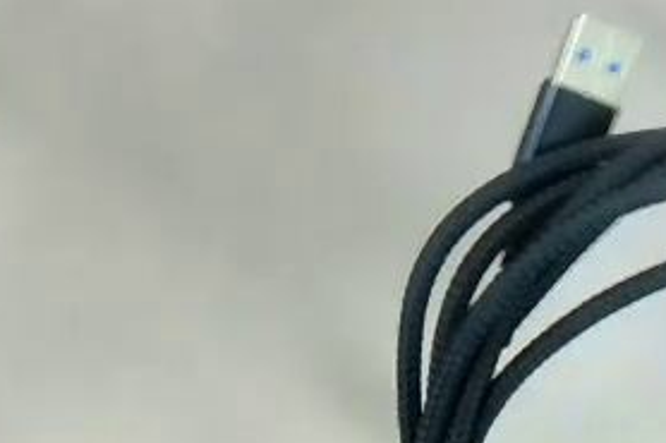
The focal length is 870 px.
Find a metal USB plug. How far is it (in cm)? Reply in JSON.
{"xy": [578, 85], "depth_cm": 13.1}
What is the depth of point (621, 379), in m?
0.28
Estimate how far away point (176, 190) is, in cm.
25.1
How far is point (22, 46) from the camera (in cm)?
23.6
